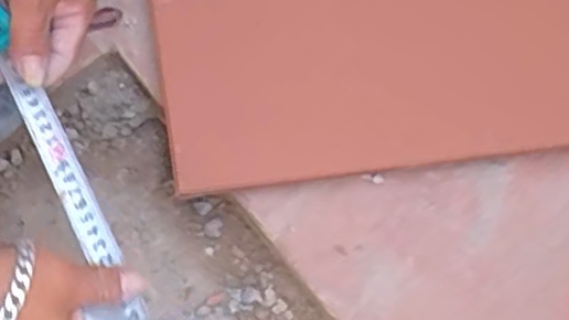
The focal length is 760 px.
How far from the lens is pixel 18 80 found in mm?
498

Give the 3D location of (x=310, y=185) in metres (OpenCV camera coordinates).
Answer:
(0.019, 0.020, 0.599)

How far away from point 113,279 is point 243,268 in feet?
0.563

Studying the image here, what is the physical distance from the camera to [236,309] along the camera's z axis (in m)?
0.594

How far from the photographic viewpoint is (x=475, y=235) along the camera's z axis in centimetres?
61.7

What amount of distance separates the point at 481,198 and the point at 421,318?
0.107m

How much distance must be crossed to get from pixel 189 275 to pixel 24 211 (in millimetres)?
143

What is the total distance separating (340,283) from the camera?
0.589m

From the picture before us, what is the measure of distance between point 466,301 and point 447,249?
0.041 meters

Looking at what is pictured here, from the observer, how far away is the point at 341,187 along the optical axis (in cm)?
60.4

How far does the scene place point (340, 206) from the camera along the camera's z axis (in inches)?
23.67

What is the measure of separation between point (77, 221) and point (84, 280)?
0.056 meters

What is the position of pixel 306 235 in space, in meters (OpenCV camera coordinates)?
(0.015, 0.058, 0.593)

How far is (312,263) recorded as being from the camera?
1.932ft

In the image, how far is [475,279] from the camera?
61.0 cm

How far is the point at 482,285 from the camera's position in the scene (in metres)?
0.609

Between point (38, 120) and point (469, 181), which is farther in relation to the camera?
point (469, 181)

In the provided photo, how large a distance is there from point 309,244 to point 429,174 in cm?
11.2

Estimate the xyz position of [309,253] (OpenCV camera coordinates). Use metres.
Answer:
(0.018, 0.071, 0.590)
